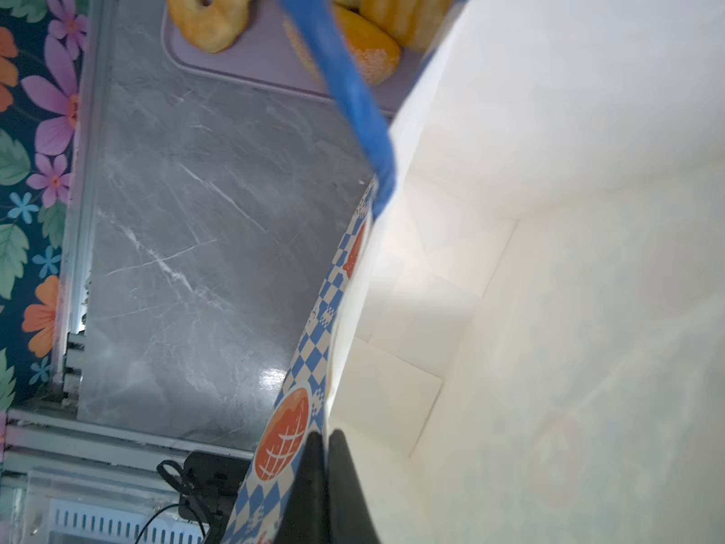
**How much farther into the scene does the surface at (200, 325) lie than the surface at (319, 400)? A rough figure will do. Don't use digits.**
Twenty-four centimetres.

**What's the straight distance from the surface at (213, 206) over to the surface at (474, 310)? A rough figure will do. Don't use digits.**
Thirty-one centimetres.

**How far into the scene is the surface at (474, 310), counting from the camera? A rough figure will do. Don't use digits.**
Thirty-four centimetres.

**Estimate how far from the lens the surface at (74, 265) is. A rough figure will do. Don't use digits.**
Thirty-four centimetres.

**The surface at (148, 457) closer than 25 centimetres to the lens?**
No.

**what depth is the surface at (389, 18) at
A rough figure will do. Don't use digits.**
Twenty-nine centimetres.

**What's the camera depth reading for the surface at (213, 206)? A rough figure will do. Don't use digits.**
Thirty-three centimetres.

